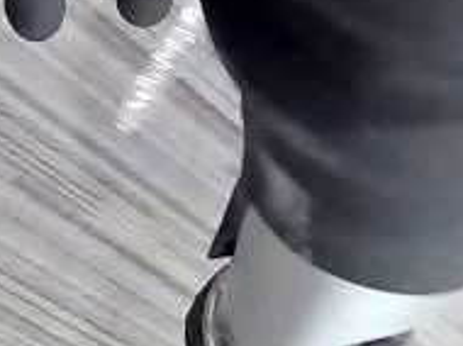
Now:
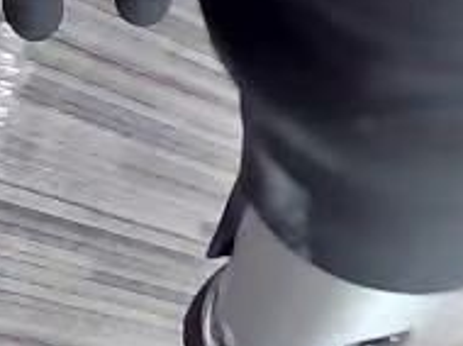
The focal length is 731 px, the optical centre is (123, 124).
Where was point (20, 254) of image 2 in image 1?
[197, 130]
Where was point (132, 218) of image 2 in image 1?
hidden
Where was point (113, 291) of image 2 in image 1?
hidden
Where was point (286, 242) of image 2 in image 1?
on the gripper
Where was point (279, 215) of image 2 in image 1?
on the gripper
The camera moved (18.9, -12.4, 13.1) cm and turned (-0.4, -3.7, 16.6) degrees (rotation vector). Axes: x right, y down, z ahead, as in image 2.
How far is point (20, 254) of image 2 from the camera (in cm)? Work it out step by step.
In image 1: (197, 130)
Lens distortion: small
With the camera's turn undone = (197, 130) rotated by (0.4, 3.7, -16.6) degrees = (242, 97)
Parallax in x = 242 - 20 = 222 px
Pixels from centre = 242 - 123 = 119 px
Depth = (focal length * move right - pixels from centre * move ahead) / parallax = (731 * 18.9 - 119 * 13.1) / 222 = (13815.9 - 1558.9) / 222 = 12257 / 222 = 55.2 cm
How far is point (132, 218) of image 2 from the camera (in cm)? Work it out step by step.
In image 1: hidden, so can't triangulate
Depth ~ 59.3 cm
